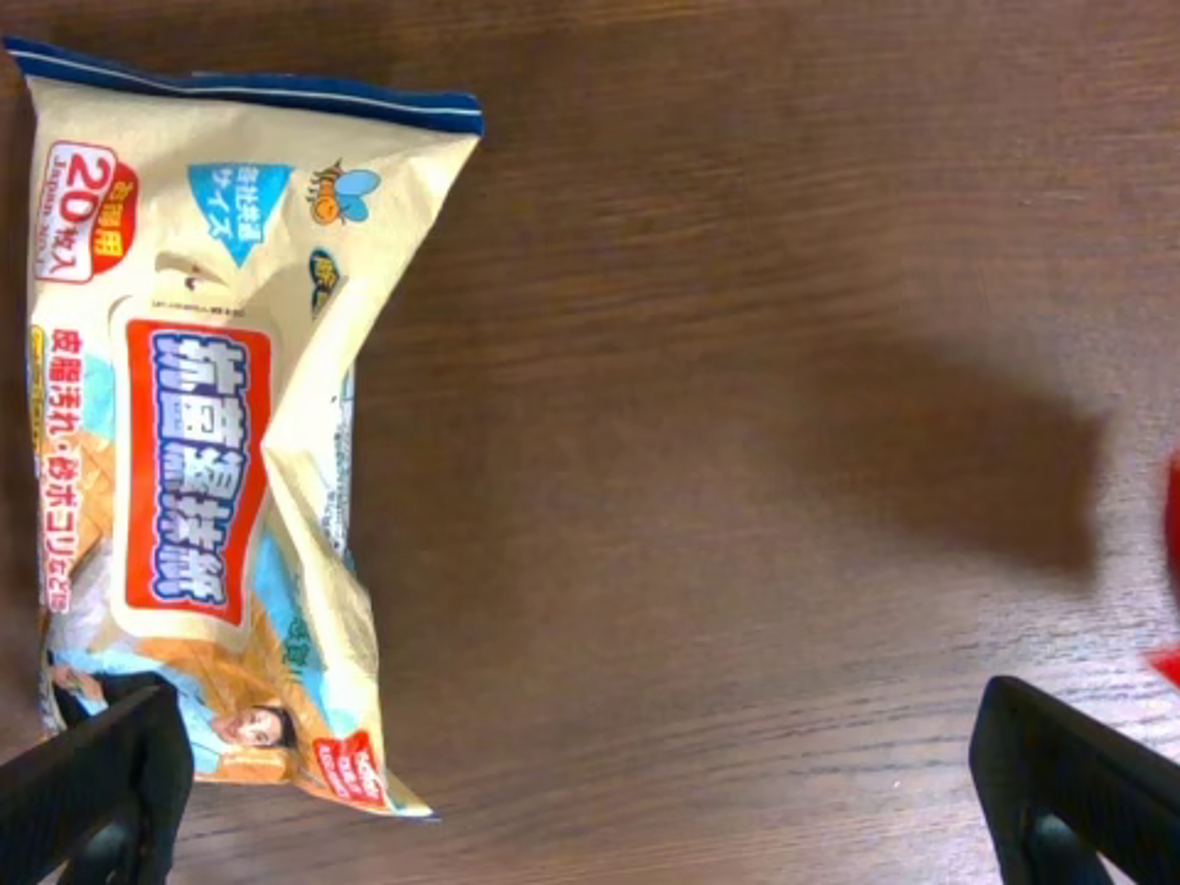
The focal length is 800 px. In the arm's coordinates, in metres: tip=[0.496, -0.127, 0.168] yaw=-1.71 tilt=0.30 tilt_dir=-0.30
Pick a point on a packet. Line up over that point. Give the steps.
Packet: pixel (237, 195)
Going straight down, the gripper lands at: (558, 459)
Error right in the image ~ -0.086 m
Error up in the image ~ 0.078 m
Image right, in the arm's axes = (cos(yaw), sin(yaw)) = (cos(-1.71), sin(-1.71)) = (-0.139, -0.990)
Image up, in the arm's axes = (-sin(yaw), cos(yaw)) = (0.990, -0.139)
Move = error right * image right + error up * image up = -0.086 * (-0.139, -0.990) + 0.078 * (0.990, -0.139) = (0.089, 0.074) m
Goal = tip + move = (0.496, -0.127) + (0.089, 0.074) = (0.585, -0.053) m
Distance to move = sqrt(0.089**2 + 0.074**2) = 0.116 m
Already lined up (within 0.02 m)? 0.116 >= 0.02, so no
